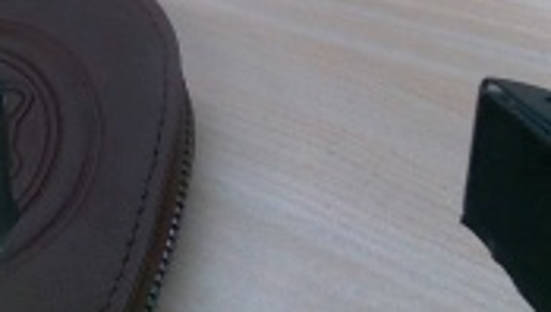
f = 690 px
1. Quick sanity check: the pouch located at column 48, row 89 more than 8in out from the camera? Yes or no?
no
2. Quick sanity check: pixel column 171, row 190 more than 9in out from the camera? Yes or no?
no
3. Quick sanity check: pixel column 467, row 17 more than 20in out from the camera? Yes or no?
no
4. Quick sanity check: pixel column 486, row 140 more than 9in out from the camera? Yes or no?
no
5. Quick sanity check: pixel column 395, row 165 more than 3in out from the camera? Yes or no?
yes
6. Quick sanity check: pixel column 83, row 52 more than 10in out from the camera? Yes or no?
no
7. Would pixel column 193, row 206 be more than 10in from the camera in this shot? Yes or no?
no
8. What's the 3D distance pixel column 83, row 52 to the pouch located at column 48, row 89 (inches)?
around 0.5in
